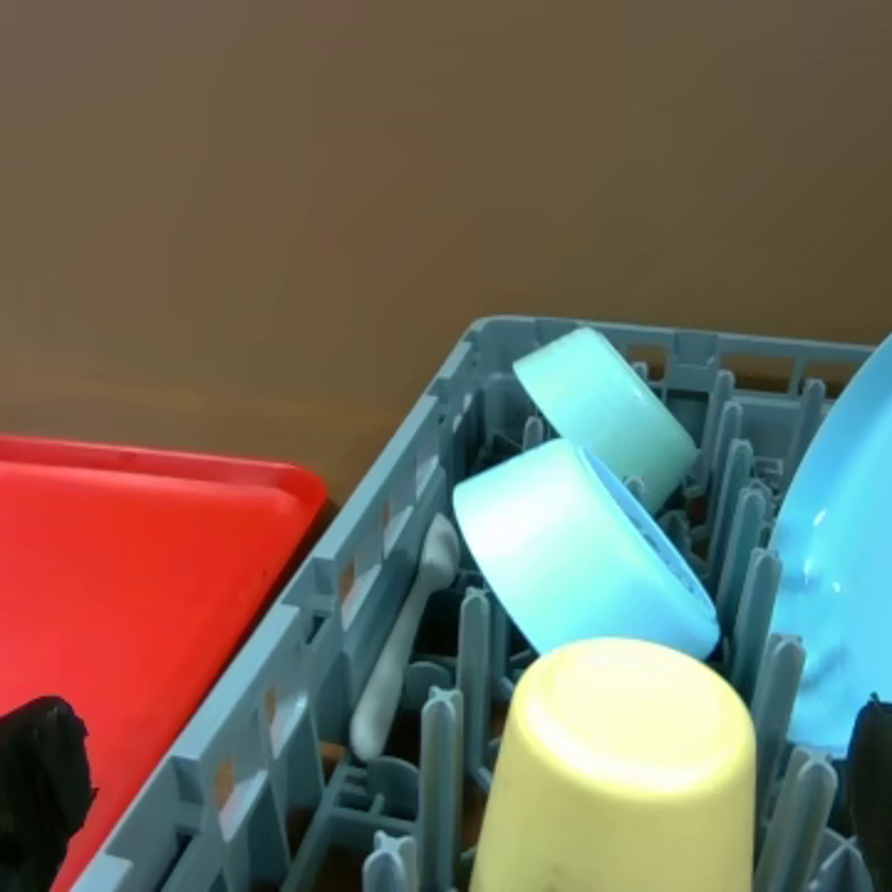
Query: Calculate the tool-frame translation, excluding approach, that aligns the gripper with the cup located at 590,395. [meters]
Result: 0.06 meters to the right, 0.07 meters down
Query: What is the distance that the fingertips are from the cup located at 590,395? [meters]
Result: 0.32 meters
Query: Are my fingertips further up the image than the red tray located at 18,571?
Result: no
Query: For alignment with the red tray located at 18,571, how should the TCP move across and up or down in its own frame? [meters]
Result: 0.25 meters to the left, 0.18 meters down
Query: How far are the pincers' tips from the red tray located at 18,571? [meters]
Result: 0.43 meters
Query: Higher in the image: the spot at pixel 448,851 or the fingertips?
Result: the fingertips
